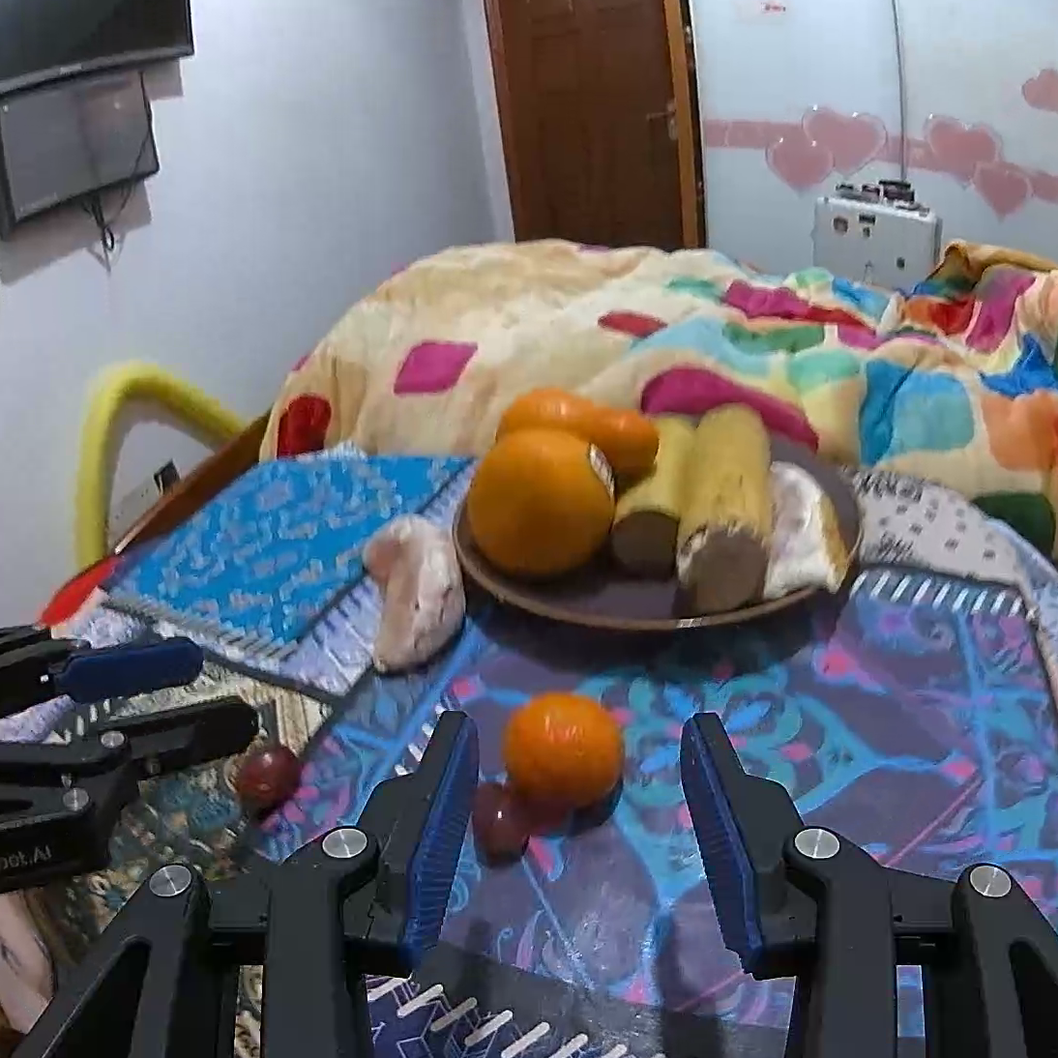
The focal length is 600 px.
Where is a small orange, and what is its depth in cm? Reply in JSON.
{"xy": [562, 746], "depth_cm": 16.4}
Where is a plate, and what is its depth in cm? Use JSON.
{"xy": [604, 597], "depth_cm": 24.5}
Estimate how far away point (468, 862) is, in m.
0.165
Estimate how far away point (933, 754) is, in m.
0.173
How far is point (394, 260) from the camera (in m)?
1.855
